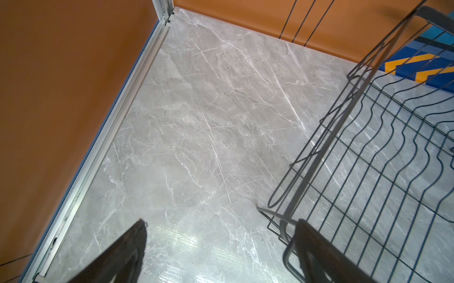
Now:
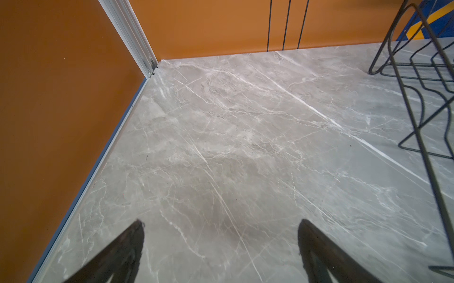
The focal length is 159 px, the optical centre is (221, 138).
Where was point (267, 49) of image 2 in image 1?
[280, 35]
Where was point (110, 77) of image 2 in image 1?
[130, 20]
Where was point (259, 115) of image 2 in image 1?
[255, 103]
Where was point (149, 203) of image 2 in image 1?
[167, 148]
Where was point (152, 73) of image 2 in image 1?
[168, 20]
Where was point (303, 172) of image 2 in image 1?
[271, 152]
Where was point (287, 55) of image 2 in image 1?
[293, 51]
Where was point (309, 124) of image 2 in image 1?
[286, 121]
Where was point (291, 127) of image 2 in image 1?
[274, 120]
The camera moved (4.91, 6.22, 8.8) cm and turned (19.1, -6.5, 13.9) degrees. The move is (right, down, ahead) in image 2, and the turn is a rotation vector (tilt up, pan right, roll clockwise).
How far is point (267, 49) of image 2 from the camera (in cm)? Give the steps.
In image 1: (280, 35)
Lens distortion: small, but non-square pixels can throw off triangulation
Estimated depth ≈ 41.1 cm
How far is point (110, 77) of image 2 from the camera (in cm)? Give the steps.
In image 1: (130, 20)
Lens distortion: small, but non-square pixels can throw off triangulation
Estimated depth ≈ 36.7 cm
